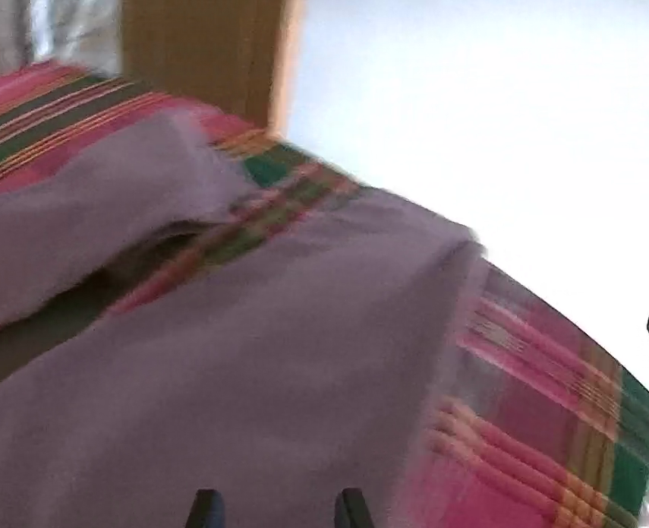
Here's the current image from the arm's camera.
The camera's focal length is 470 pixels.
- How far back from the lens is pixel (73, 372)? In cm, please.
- About 15.8cm
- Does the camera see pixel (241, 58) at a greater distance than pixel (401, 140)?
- Nope
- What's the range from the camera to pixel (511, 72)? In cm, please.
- About 101.3cm
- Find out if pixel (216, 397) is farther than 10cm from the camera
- Yep
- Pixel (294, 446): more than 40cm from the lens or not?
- Nope
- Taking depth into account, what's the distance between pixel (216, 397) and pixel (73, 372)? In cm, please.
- About 5.8cm
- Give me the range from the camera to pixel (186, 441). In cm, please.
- About 15.0cm
